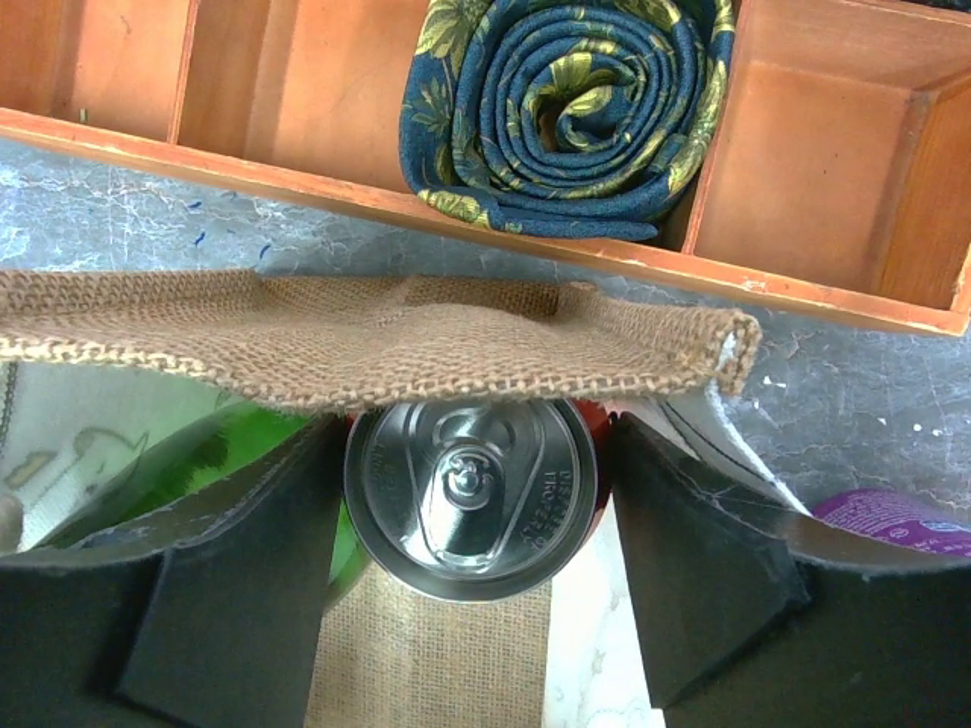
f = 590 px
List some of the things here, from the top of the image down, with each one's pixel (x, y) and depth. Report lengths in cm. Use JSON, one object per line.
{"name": "rolled blue floral cloth", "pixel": [565, 119], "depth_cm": 19.3}
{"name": "wooden tray", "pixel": [835, 181], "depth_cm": 21.8}
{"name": "purple can", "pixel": [888, 516], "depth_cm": 20.0}
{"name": "brown burlap bag", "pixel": [390, 655], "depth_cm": 24.9}

